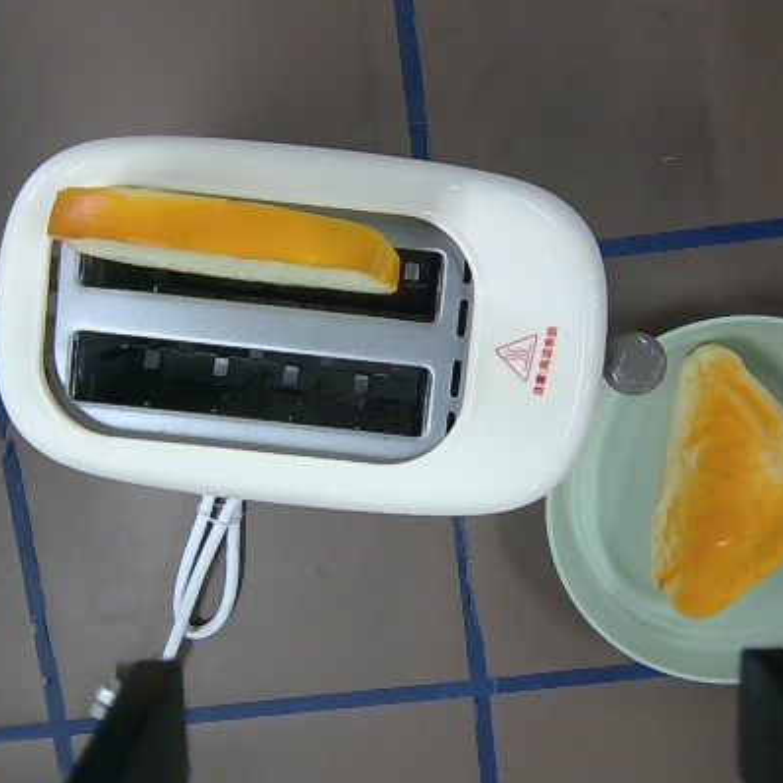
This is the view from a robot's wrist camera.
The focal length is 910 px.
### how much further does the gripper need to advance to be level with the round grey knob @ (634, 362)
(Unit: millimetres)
188 mm.

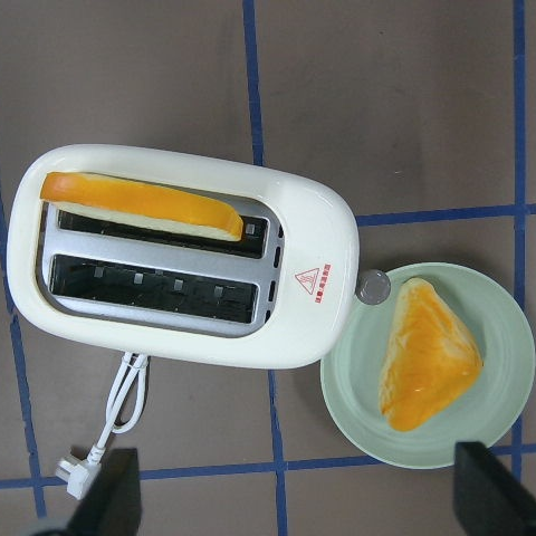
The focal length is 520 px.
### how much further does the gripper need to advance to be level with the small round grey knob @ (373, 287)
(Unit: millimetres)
191 mm.

